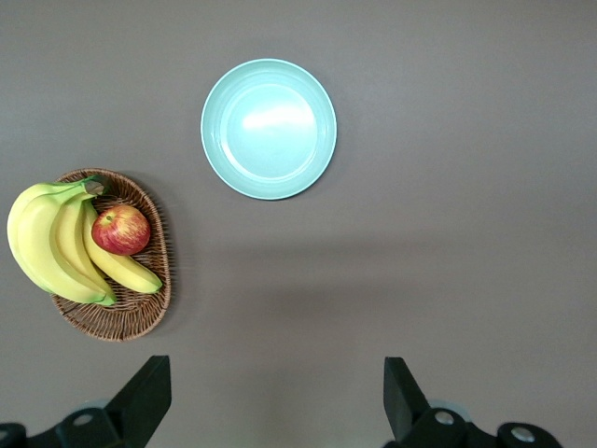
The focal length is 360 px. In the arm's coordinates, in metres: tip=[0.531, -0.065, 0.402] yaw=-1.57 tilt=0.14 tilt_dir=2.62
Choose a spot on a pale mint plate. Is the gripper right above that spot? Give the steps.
Pale mint plate: at (269, 128)
Spot straight below the gripper: (312, 214)
Error right in the image: about -0.064 m
Error up in the image: about 0.131 m
Image right, in the arm's axes = (cos(yaw), sin(yaw)) = (cos(-1.57), sin(-1.57)) = (0.001, -1.000)
Image up, in the arm's axes = (-sin(yaw), cos(yaw)) = (1.000, 0.001)
Move = error right * image right + error up * image up = -0.064 * (0.001, -1.000) + 0.131 * (1.000, 0.001) = (0.131, 0.064) m
Goal = tip + move = (0.531, -0.065) + (0.131, 0.064) = (0.662, -0.001) m
Length of the move = sqrt(0.131^2 + 0.064^2) = 0.146 m
Lined up (within 0.02 m)? 0.146 >= 0.02, so no
